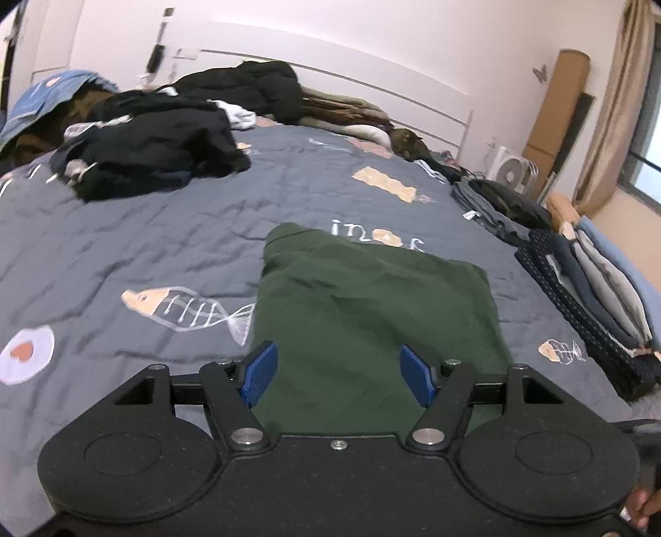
Prompt: How much farther than the grey quilted bedspread near (145, 240) is the surface at (496, 62) from the camera?
Response: 1.17 m farther.

Prompt: Need depth of the point near (372, 314) from the camera.
Response: The depth is 0.29 m.

Prompt: Relative to the camera, is the surface at (341, 134) farther off than the surface at (238, 413)?
Response: Yes

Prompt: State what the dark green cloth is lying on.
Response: The grey bed cover

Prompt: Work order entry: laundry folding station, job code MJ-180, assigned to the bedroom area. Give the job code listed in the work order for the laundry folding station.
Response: The job code is MJ-180.

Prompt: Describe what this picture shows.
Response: A black gripper with blue pads faces a bed with a grey patterned cover, where a dark green cloth lies flat among piles of clothes.

Prompt: is the headboard near (372, 79) behind the surface at (407, 228) depth-wise
Response: Yes

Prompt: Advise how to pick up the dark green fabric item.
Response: Pinch an edge and lift gently

